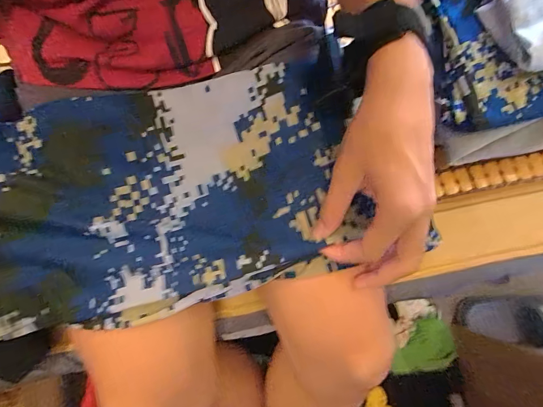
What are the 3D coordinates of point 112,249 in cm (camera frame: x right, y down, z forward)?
(-14.0, 4.1, 29.1)

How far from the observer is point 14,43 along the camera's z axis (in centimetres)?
32.4

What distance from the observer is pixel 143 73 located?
0.313 m

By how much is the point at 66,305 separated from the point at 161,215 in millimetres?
112

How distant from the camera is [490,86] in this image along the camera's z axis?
0.306 metres

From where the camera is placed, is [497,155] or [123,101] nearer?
[123,101]

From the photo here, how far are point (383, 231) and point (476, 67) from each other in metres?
0.195

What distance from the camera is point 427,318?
0.831 metres

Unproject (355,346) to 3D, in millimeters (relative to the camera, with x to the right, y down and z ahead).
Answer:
(75, 127, 297)

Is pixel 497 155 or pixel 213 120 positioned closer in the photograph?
pixel 213 120

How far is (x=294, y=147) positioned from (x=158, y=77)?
14.8 centimetres

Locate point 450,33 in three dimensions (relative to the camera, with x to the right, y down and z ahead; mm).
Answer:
(167, -159, 308)

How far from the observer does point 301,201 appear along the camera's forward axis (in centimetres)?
29.5

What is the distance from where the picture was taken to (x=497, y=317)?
0.849 metres

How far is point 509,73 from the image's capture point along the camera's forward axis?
30.7 cm

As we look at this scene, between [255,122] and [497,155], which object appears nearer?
[255,122]

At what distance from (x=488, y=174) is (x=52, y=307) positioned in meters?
0.490

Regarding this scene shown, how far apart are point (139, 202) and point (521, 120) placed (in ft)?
1.179

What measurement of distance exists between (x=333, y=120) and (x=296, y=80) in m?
0.052

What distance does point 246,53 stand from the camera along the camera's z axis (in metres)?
0.317

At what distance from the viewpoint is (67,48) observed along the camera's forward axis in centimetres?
30.7
